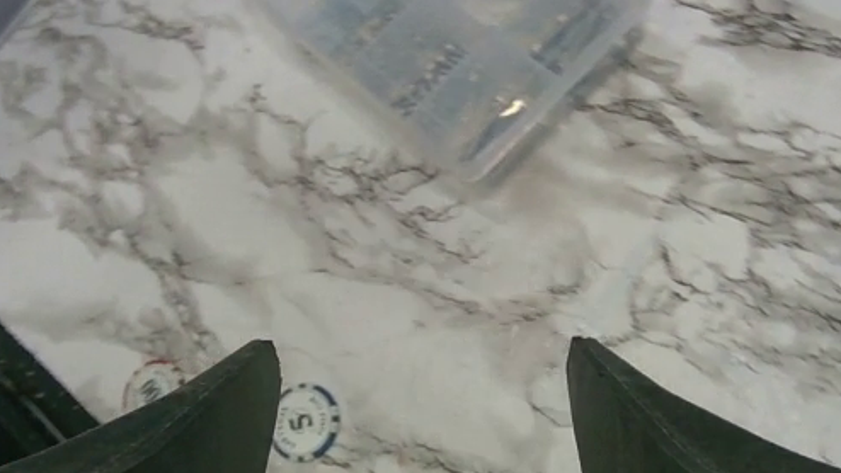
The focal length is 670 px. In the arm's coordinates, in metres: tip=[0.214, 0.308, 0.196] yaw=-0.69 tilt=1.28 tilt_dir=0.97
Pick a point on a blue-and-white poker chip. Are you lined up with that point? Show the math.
Blue-and-white poker chip: pixel (310, 417)
Going straight down, the gripper lands at: (548, 453)
Gap right in the image ≈ -0.121 m
Gap up in the image ≈ 0.023 m
Image right, in the arm's axes = (cos(yaw), sin(yaw)) = (cos(-0.69), sin(-0.69)) = (0.771, -0.637)
Image up, in the arm's axes = (-sin(yaw), cos(yaw)) = (0.637, 0.771)
Move = gap right × image right + gap up × image up = -0.121 × (0.771, -0.637) + 0.023 × (0.637, 0.771) = (-0.079, 0.095) m
Goal = tip + move = (0.214, 0.308) + (-0.079, 0.095) = (0.135, 0.403) m
Distance to move = √((-0.079)² + 0.095²) = 0.124 m
Lined up (within 0.02 m)? 0.124 ≥ 0.02, so no
